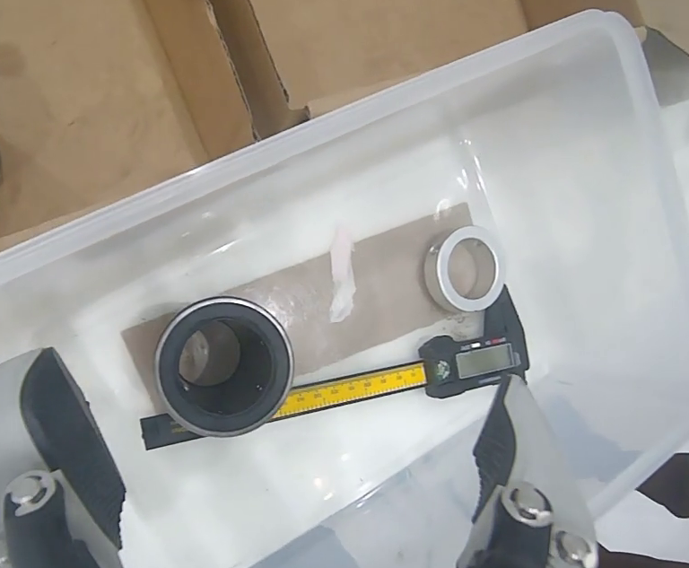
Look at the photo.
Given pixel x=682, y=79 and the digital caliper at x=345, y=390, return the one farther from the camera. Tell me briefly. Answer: Pixel x=682, y=79 sits farther back.
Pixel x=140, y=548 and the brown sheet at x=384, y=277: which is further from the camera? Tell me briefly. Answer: That's the brown sheet at x=384, y=277.
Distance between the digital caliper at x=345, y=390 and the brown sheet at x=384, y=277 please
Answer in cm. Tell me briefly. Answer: Close to 6.9 cm.
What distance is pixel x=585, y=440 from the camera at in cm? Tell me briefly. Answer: 24.2 cm from the camera.
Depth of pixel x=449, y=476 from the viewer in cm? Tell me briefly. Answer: 26.9 cm or so.
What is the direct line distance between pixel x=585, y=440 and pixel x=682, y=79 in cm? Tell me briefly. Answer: It comes to 31.7 cm.
